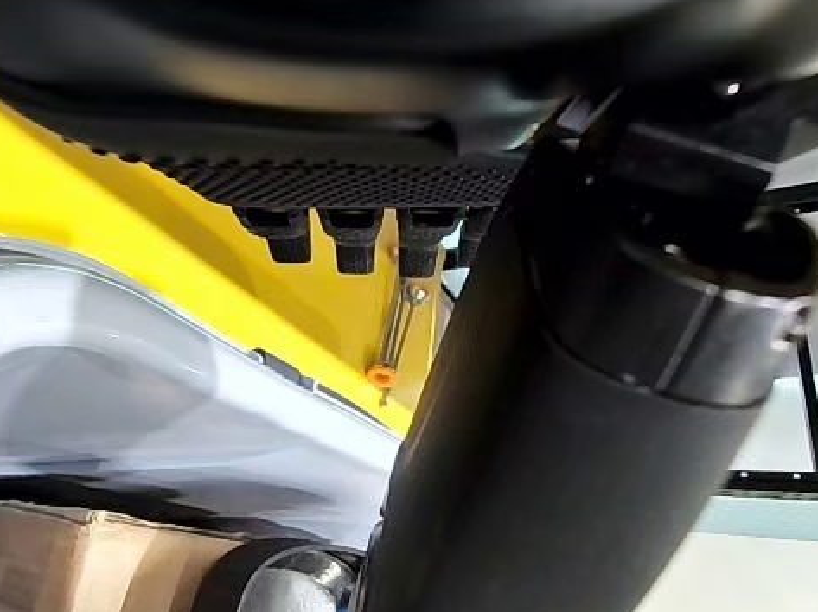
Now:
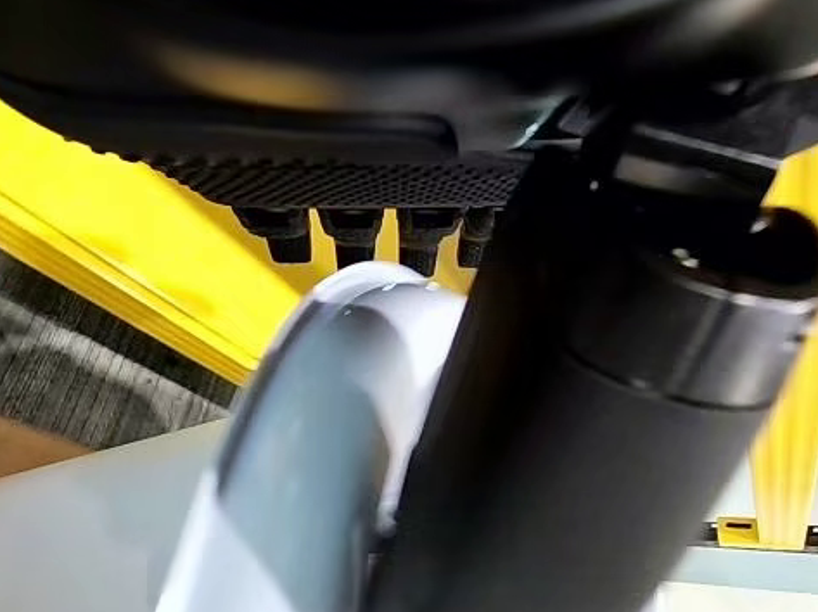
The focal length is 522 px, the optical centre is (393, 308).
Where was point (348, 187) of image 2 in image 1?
on the gripper
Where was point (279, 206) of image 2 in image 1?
on the gripper
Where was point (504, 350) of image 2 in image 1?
on the gripper
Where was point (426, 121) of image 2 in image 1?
on the gripper
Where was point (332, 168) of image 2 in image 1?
on the gripper
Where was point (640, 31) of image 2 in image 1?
on the gripper
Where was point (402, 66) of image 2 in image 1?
on the gripper
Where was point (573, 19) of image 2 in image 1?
on the gripper
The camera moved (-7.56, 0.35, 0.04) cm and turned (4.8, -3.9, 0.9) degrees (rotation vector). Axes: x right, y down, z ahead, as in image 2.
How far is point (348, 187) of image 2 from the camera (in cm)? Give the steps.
In image 1: it moves with the camera, so can't triangulate
Estimated depth ≈ 8.5 cm
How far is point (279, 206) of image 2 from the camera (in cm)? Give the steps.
In image 1: it moves with the camera, so can't triangulate
Estimated depth ≈ 9.2 cm
